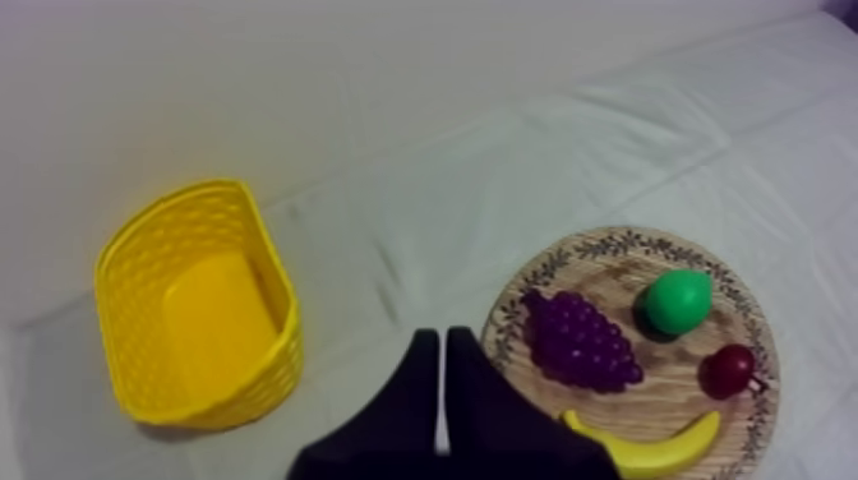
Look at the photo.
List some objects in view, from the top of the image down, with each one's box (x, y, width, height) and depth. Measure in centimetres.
- yellow plastic basket: [96, 180, 207, 249]; 51.2 cm
- round wooden plate: [481, 227, 298, 253]; 50.5 cm
- green lime: [646, 269, 66, 65]; 42.6 cm
- purple grape bunch: [521, 290, 123, 103]; 42.8 cm
- red cherry: [700, 345, 56, 55]; 40.2 cm
- yellow banana: [562, 410, 158, 70]; 38.8 cm

